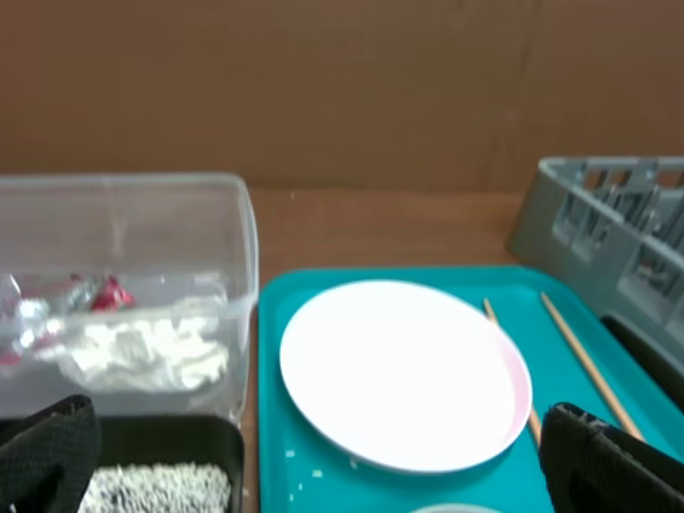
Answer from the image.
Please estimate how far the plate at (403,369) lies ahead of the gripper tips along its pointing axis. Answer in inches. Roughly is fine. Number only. 9
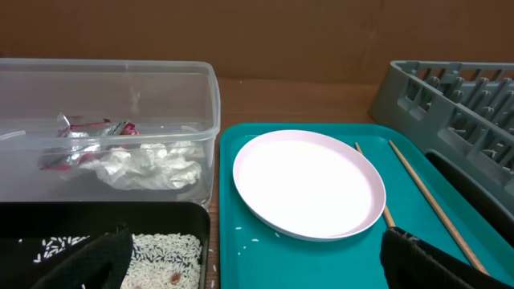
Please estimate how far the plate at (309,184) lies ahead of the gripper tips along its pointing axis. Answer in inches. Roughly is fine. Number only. 8
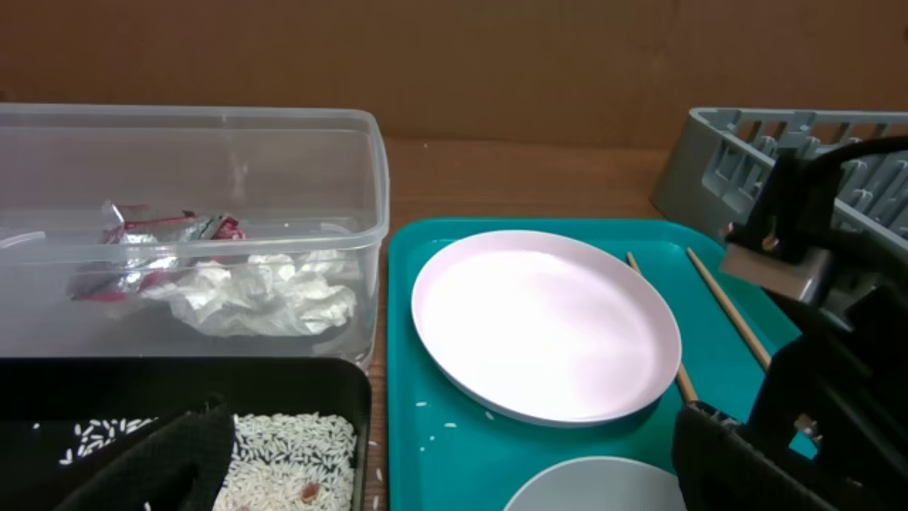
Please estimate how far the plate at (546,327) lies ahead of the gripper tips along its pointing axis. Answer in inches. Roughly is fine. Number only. 8
